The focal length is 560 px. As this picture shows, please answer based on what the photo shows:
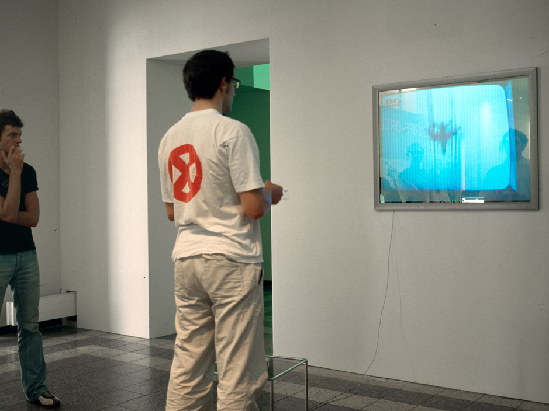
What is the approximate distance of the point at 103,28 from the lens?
17.0 feet

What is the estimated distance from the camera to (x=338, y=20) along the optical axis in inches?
149

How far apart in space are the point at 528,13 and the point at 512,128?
0.65m

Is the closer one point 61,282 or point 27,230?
point 27,230

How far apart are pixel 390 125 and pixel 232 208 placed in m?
1.98

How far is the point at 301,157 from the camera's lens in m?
3.96

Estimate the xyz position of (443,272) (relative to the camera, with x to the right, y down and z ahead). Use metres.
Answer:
(1.03, 0.41, 3.39)

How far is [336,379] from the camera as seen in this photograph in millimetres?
3593

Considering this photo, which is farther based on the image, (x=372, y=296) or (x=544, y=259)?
(x=372, y=296)

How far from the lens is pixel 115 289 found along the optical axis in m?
5.10

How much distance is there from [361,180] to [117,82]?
2584 millimetres

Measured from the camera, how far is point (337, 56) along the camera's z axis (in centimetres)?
378

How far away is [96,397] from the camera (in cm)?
332

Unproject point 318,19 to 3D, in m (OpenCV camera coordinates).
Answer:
(0.30, -1.28, 3.87)

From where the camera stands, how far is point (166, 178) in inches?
80.4

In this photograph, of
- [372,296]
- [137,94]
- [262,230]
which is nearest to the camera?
[372,296]

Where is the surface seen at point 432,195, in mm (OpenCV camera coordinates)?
(966, -63, 3411)

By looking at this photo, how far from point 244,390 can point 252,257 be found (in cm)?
43

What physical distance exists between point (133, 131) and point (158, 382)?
7.53ft

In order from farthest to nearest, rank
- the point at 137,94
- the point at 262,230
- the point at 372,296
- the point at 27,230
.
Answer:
the point at 262,230 → the point at 137,94 → the point at 372,296 → the point at 27,230

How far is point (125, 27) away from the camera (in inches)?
198

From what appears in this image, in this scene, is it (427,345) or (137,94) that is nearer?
(427,345)

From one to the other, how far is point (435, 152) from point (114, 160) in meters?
2.96
